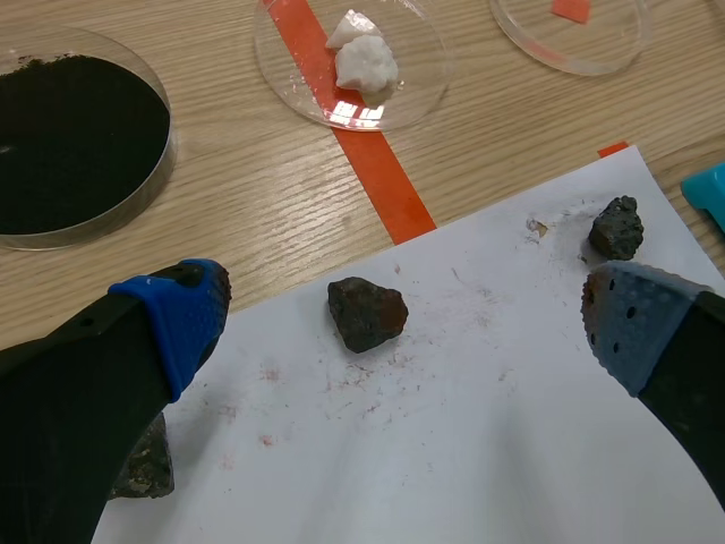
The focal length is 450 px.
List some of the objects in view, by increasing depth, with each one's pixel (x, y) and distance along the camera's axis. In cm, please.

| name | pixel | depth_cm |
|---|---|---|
| dark brown rock | [147, 472] | 12.1 |
| dark brown rock | [366, 314] | 14.8 |
| white paper sheet | [493, 418] | 15.9 |
| petri dish with black powder | [87, 143] | 16.5 |
| clear petri dish | [19, 45] | 17.6 |
| dark brown rock | [617, 232] | 17.6 |
| orange tape strip | [397, 202] | 18.3 |
| white rock | [366, 64] | 18.9 |
| white rock | [352, 25] | 19.5 |
| clear petri dish | [292, 58] | 19.9 |
| clear petri dish | [614, 33] | 24.3 |

